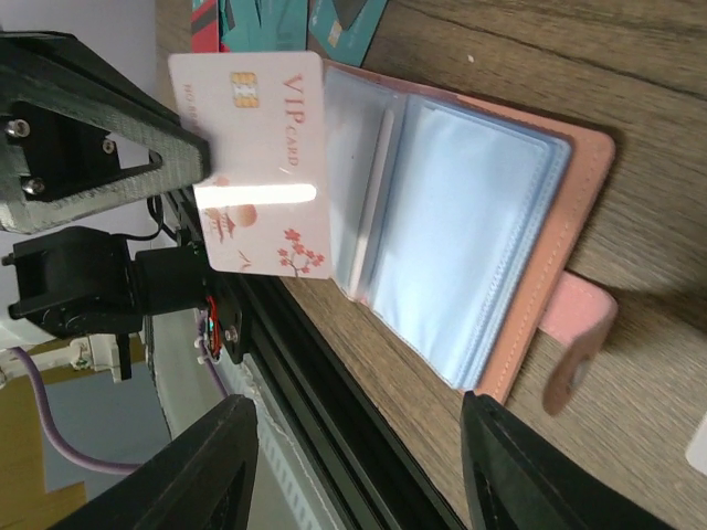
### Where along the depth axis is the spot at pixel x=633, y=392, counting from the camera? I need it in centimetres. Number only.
12.0

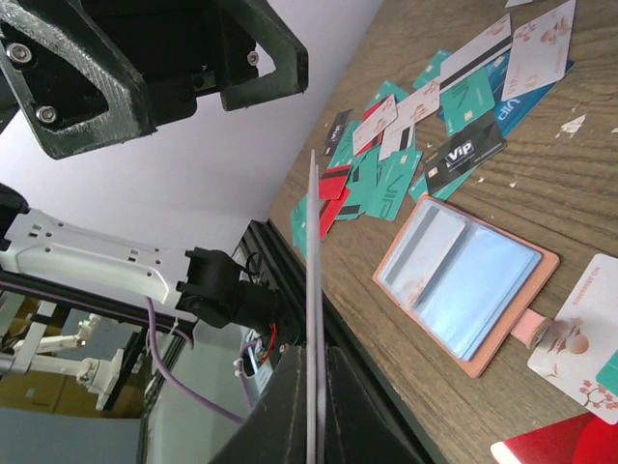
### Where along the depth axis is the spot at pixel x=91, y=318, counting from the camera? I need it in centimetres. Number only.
125.9

